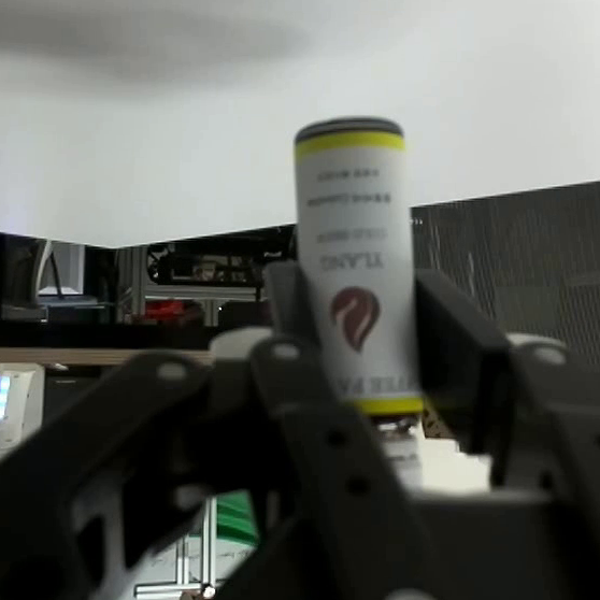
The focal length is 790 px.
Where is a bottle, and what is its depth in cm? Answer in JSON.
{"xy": [356, 265], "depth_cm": 15.2}
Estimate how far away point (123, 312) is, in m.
2.602
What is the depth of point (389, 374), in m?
0.147
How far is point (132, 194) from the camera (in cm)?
35.4
